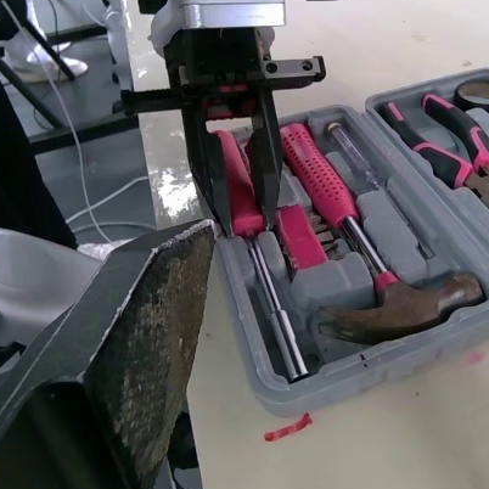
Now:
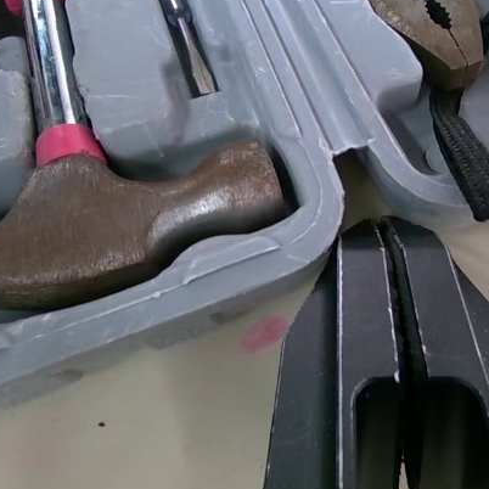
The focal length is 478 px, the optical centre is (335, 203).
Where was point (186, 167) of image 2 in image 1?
[434, 286]
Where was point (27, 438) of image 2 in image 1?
[394, 397]
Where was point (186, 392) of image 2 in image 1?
[454, 377]
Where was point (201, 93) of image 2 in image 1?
[429, 257]
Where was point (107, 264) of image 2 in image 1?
[426, 318]
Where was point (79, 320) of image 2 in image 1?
[426, 336]
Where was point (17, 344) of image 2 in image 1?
[406, 345]
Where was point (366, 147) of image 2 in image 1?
out of view
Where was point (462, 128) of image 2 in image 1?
out of view
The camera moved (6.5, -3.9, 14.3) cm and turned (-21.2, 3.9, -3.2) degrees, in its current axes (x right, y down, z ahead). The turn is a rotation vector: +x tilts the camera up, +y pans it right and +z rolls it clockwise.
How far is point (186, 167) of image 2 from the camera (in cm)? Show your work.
Same point in image 1: (434, 286)
Lens distortion: small
Without the rotation = (434, 286) rotated by (21.2, -3.9, 3.2) degrees = (401, 112)
Parallax in x = 401 − 186 = 215 px
Pixels from centre = 401 − 335 = 66 px
Depth = (focal length × move right − pixels from centre × move ahead) ÷ parallax = (478 × 6.5 − 66 × 14.3) ÷ 215 = (3107 − 943.8) ÷ 215 = 2163.2 ÷ 215 = 10.1 cm
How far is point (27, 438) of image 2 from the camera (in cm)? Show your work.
Same point in image 1: (394, 397)
Lens distortion: too large to triangulate
Estimated depth ≈ 8.7 cm
